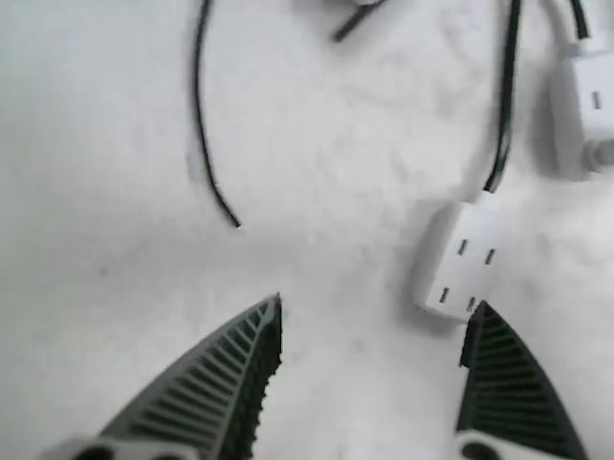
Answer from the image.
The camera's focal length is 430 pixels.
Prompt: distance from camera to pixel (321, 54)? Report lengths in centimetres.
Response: 19.1 cm.

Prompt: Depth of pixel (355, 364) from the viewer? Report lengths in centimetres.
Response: Depth: 20.8 cm.

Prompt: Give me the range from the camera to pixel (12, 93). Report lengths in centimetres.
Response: 20.2 cm or so.

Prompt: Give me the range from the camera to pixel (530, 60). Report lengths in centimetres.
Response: Looks like 18.6 cm.

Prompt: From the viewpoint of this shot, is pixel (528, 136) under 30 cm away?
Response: Yep.

